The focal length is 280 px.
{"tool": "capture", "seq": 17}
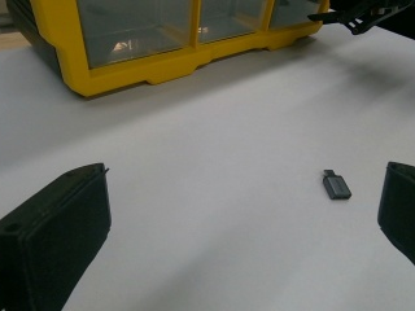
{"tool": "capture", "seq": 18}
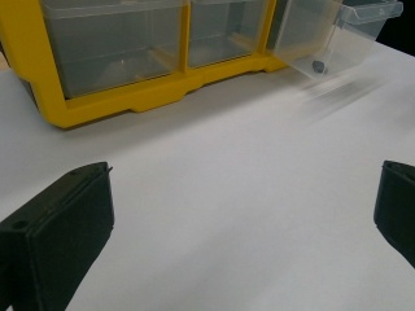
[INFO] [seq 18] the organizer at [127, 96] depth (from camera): 9.9 inches
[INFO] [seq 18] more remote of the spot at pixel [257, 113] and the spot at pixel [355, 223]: the spot at pixel [257, 113]
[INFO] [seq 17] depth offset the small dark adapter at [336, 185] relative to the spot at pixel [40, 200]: 5.4 inches
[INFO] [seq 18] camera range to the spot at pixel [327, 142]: 10.8 inches
